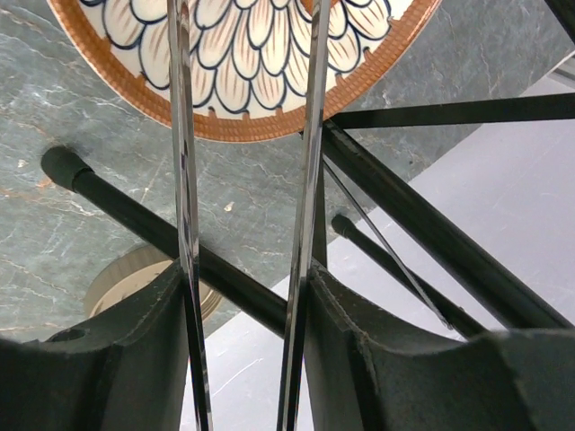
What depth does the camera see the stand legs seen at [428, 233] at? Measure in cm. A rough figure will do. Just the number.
19

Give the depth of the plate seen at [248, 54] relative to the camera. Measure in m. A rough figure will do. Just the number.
0.21

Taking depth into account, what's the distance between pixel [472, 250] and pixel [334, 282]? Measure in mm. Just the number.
96

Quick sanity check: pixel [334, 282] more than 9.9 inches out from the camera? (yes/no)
no

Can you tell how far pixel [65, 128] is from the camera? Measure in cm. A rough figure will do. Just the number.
19

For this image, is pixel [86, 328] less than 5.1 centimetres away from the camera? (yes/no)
no

